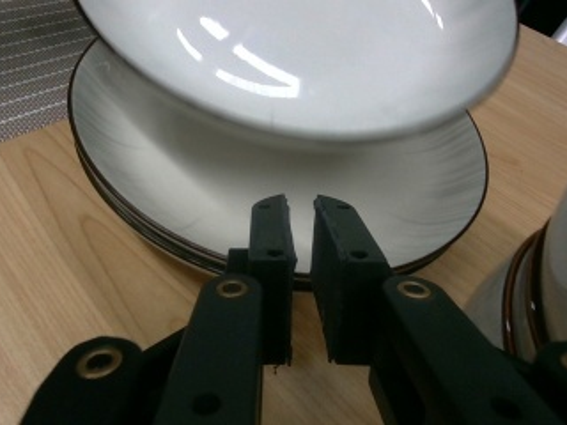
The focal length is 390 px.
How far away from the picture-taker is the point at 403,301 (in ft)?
0.228

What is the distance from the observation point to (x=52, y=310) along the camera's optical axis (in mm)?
129

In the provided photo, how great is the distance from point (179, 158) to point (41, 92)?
0.300 ft

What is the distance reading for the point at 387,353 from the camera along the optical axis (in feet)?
0.242

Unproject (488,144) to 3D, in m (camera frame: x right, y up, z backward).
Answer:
(0.132, 0.044, -0.257)

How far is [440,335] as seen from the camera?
0.199 ft

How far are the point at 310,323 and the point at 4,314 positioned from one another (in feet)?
0.355

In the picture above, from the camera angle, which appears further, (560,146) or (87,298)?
(560,146)

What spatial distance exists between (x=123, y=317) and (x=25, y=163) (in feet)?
0.291

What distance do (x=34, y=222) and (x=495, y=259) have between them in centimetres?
20.8

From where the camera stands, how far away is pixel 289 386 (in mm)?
132

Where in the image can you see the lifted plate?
(303, 61)

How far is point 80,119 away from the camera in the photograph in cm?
13.7

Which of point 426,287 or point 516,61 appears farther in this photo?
point 516,61

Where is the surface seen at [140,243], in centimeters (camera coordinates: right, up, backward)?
(-5.8, -1.3, -15.4)

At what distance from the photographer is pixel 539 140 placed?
0.274 m

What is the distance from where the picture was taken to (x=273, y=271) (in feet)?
0.251

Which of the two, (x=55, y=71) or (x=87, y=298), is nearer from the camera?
(x=87, y=298)
